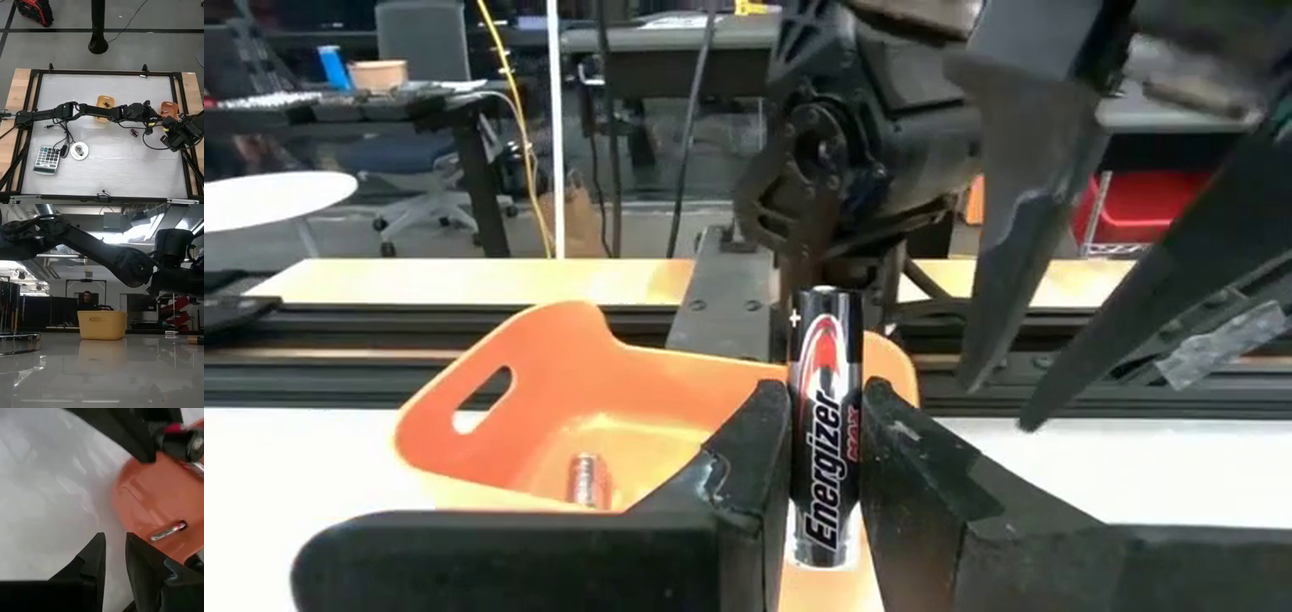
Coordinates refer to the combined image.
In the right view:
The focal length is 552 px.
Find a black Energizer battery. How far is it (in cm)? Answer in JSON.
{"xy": [821, 366], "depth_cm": 9.8}
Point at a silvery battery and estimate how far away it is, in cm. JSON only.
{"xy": [581, 478], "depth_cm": 20.5}
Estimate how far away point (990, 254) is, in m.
0.127
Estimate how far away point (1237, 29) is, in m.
0.097
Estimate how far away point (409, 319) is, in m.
0.310
